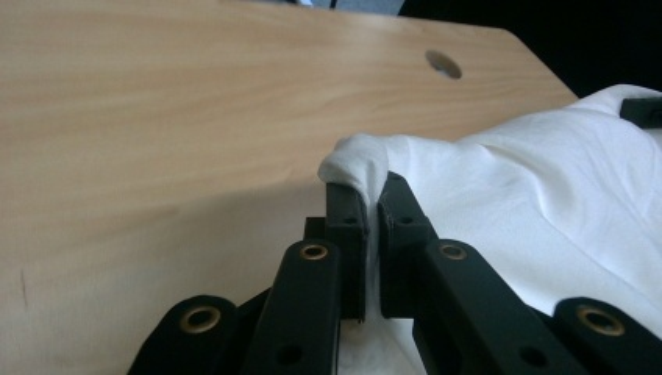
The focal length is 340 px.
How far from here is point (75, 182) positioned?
0.16 metres

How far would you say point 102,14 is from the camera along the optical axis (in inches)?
9.09

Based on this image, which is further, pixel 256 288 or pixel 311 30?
pixel 311 30

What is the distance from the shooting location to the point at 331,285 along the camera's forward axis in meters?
0.06

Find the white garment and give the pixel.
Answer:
(547, 194)

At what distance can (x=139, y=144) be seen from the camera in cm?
18.5

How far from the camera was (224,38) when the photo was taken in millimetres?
265

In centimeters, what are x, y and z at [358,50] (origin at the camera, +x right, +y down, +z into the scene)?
(2.6, -13.4, 33.1)

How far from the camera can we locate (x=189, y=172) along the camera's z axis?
18.7 cm

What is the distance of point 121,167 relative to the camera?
0.570 ft

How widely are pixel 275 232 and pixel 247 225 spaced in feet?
0.05

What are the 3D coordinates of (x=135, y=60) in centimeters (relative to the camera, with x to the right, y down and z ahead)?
(-12.8, -8.3, 21.9)

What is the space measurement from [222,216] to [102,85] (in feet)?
0.36

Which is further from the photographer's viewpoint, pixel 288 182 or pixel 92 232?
pixel 288 182

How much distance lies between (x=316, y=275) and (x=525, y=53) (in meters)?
0.59

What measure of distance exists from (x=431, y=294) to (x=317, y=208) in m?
0.14

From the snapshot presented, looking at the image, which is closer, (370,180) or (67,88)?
(370,180)

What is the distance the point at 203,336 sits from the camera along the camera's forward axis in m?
0.05
